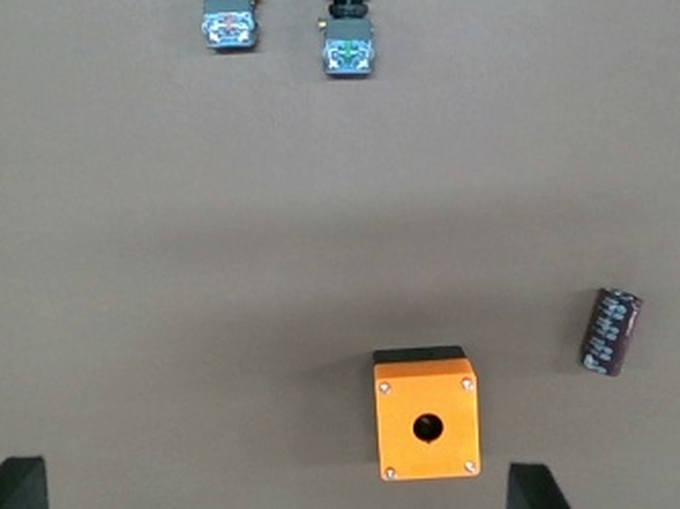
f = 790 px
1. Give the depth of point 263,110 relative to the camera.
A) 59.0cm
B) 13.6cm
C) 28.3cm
A) 59.0cm
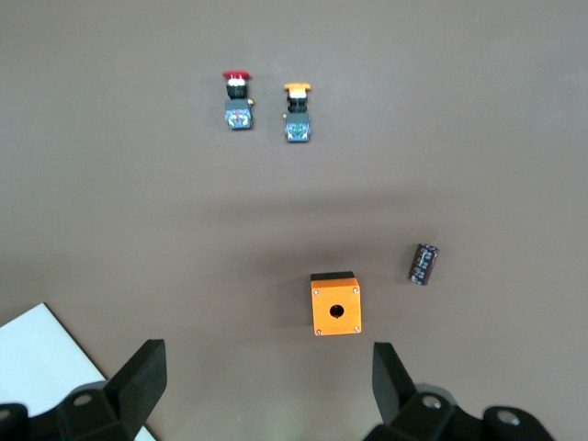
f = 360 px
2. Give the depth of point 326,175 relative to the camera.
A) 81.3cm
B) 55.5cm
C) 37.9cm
B) 55.5cm
